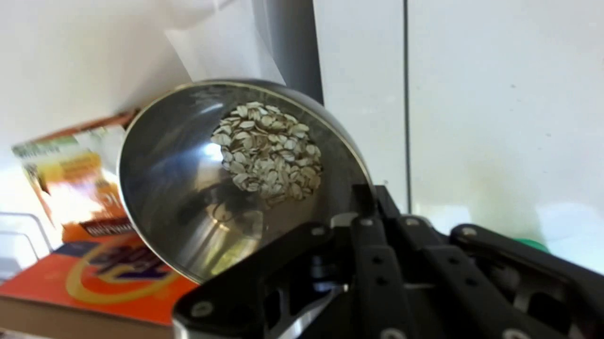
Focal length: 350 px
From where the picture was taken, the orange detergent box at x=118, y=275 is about 351 millimetres away.
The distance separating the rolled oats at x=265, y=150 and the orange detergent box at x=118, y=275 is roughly 253 millimetres.
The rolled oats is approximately 66 millimetres in width.
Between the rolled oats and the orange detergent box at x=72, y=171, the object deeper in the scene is the orange detergent box.
